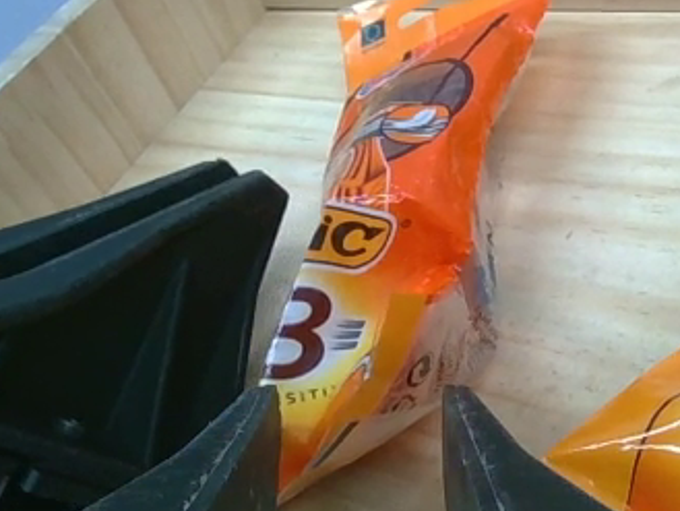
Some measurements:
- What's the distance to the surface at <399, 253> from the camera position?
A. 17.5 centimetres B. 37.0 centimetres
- A
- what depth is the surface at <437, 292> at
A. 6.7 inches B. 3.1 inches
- A
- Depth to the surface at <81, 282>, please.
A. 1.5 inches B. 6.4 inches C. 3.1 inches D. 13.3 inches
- B
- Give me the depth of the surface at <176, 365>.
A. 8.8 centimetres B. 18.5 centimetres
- B
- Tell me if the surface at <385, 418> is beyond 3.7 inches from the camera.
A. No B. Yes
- B
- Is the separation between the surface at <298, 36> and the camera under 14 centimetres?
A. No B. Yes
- A
